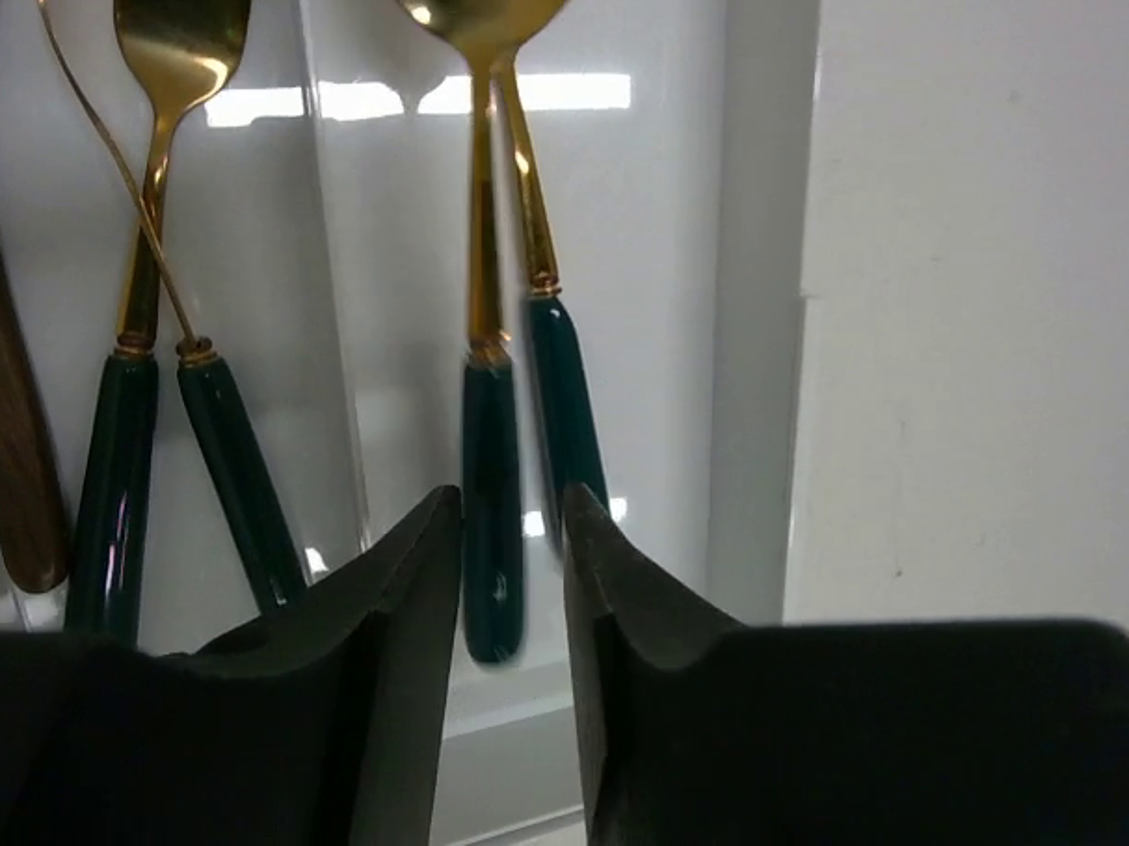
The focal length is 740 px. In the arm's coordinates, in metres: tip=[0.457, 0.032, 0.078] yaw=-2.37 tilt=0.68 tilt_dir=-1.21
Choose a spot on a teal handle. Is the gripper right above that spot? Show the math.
Teal handle: pixel (110, 528)
Where the gripper would land: (483, 462)
Gap right in the picture ≈ -0.081 m
Gap up in the picture ≈ -0.009 m
Picture right, in the arm's axes = (cos(yaw), sin(yaw)) = (cos(-2.37), sin(-2.37)) = (-0.717, -0.697)
Picture up, in the arm's axes = (-sin(yaw), cos(yaw)) = (0.697, -0.717)
Move = gap right * picture right + gap up * picture up = -0.081 * (-0.717, -0.697) + (-0.009) * (0.697, -0.717) = (0.052, 0.063) m
Goal = tip + move = (0.457, 0.032) + (0.052, 0.063) = (0.509, 0.095) m
Length of the move = sqrt(0.052^2 + 0.063^2) = 0.082 m
Lined up (within 0.02 m)? 0.082 >= 0.02, so no
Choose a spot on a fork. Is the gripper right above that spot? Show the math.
Fork: pixel (181, 28)
Where the gripper would land: (483, 462)
Gap right in the picture ≈ -0.054 m
Gap up in the picture ≈ 0.092 m
Picture right, in the arm's axes = (cos(yaw), sin(yaw)) = (cos(-2.37), sin(-2.37)) = (-0.717, -0.697)
Picture up, in the arm's axes = (-sin(yaw), cos(yaw)) = (0.697, -0.717)
Move = gap right * picture right + gap up * picture up = -0.054 * (-0.717, -0.697) + 0.092 * (0.697, -0.717) = (0.103, -0.028) m
Goal = tip + move = (0.457, 0.032) + (0.103, -0.028) = (0.560, 0.004) m
Length of the move = sqrt(0.103^2 + (-0.028)^2) = 0.107 m
Lined up (within 0.02 m)? 0.107 >= 0.02, so no
